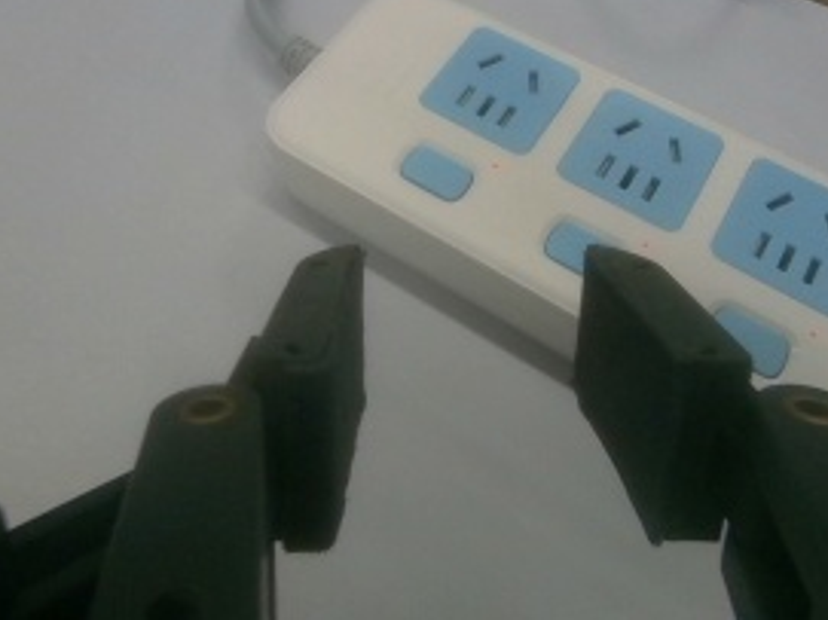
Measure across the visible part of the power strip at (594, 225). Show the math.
Actual size ≈ 7.3 cm
Edge pixels: (541, 340), (654, 96)
Apparent size = √((654 − 541)² + (340 − 96)²) = 269 px
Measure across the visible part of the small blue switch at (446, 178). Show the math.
Actual size ≈ 1.8 cm
Edge pixels: (408, 159), (468, 189)
Apparent size = √((468 − 408)² + (189 − 159)²) = 67 px
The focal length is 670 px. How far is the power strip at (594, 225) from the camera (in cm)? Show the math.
Depth = focal length × actual size ÷ apparent size = 670 × 7.3 ÷ 269 = 18.2 cm
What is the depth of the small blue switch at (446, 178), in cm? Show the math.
Depth = focal length × actual size ÷ apparent size = 670 × 1.8 ÷ 67 = 18.0 cm
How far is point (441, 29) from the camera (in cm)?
19.4
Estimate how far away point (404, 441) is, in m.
0.171
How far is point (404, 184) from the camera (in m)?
0.171
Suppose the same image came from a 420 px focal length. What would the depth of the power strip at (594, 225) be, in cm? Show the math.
Depth = focal length × actual size ÷ apparent size = 420 × 7.3 ÷ 269 = 11.4 cm
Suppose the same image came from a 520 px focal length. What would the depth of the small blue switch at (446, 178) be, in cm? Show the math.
Depth = focal length × actual size ÷ apparent size = 520 × 1.8 ÷ 67 = 14.0 cm
